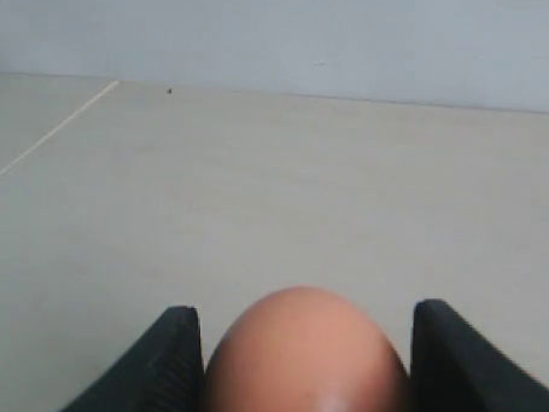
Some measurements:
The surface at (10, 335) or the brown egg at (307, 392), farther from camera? The surface at (10, 335).
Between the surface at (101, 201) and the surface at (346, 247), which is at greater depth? The surface at (101, 201).
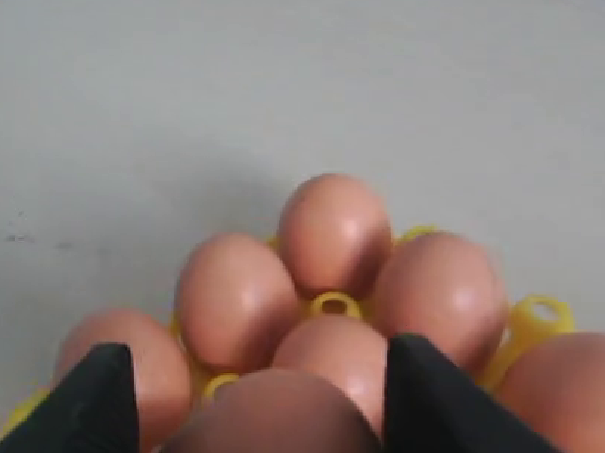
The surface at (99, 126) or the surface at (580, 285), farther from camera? The surface at (99, 126).
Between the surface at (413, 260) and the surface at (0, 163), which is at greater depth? The surface at (0, 163).
